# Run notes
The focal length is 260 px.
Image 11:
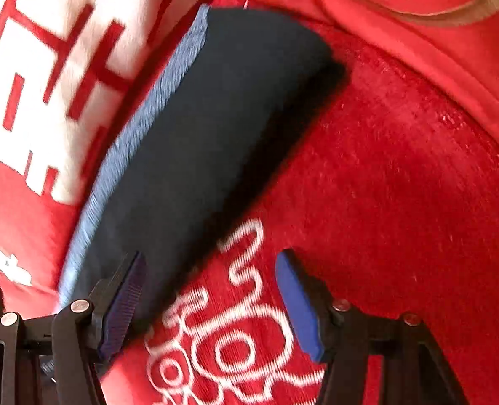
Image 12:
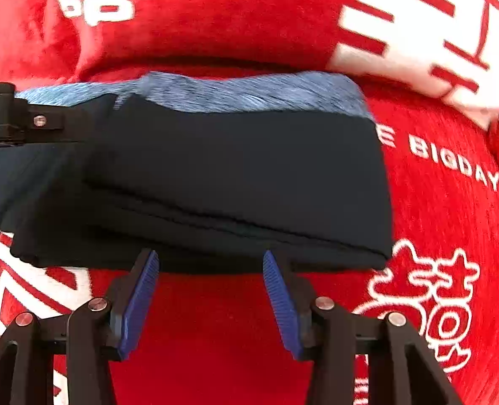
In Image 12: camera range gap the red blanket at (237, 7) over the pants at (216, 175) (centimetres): 3.0
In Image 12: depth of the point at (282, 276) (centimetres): 9.7
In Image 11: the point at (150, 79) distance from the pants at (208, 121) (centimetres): 16.0
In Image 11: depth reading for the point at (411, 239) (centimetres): 10.1
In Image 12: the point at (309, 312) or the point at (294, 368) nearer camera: point at (309, 312)
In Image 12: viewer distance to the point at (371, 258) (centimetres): 16.1
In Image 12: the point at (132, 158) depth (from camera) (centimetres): 16.6
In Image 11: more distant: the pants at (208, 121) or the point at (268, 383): pants at (208, 121)
